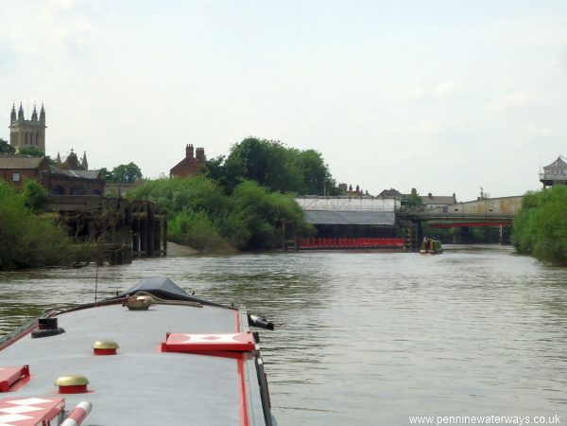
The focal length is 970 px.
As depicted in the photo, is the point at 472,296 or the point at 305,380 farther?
the point at 472,296

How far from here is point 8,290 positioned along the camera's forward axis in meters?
31.1

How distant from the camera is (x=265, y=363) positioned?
14.5m

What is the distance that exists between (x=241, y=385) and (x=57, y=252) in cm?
4222

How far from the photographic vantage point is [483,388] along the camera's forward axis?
1297 cm

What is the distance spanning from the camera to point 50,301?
1041 inches

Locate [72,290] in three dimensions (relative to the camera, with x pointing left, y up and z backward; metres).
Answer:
(6.77, -2.47, -31.19)

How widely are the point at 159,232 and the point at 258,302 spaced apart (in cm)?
4513

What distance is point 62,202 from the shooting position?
62781 mm

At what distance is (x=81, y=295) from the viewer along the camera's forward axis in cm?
2845

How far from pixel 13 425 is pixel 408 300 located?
78.6 feet

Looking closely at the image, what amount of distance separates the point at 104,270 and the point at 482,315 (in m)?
27.0

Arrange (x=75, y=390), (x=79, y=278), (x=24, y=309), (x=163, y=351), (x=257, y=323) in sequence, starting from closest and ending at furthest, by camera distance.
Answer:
1. (x=75, y=390)
2. (x=163, y=351)
3. (x=257, y=323)
4. (x=24, y=309)
5. (x=79, y=278)

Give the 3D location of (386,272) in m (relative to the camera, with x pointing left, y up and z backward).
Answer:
(-5.17, -2.98, -49.09)

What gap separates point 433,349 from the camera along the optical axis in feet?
54.9

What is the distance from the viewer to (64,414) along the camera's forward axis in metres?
5.41

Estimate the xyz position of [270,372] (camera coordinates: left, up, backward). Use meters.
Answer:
(0.18, -2.28, -13.91)

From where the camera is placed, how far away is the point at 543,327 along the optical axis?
20656mm

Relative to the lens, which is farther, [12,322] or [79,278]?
[79,278]

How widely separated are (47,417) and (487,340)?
14.1 m

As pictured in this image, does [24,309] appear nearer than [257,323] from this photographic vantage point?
No

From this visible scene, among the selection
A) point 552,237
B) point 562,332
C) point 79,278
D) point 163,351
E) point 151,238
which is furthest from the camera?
point 151,238

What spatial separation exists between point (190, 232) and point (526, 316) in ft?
189
